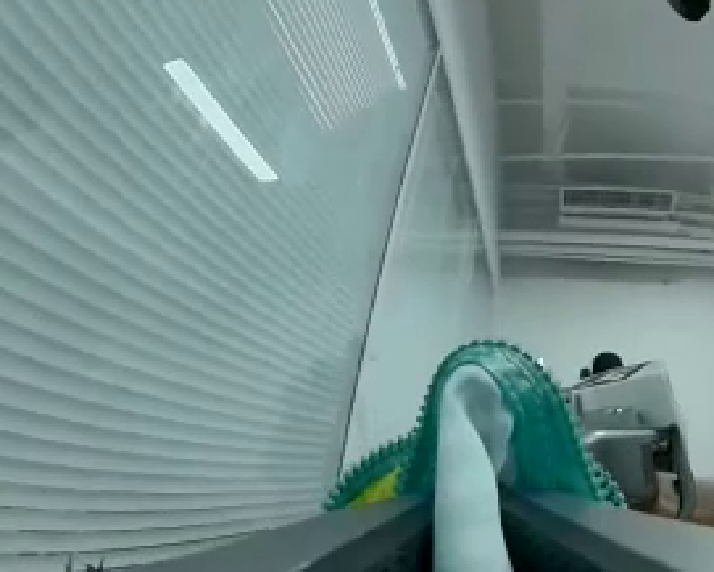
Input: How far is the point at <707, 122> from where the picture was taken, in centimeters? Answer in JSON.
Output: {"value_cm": 189.0}
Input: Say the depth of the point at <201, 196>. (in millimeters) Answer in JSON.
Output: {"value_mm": 512}
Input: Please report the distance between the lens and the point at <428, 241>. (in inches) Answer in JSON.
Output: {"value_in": 53.2}
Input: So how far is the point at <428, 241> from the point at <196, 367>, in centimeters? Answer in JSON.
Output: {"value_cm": 98.0}
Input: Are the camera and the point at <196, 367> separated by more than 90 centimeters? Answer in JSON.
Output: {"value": false}
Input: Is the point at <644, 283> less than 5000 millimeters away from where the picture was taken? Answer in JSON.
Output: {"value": true}
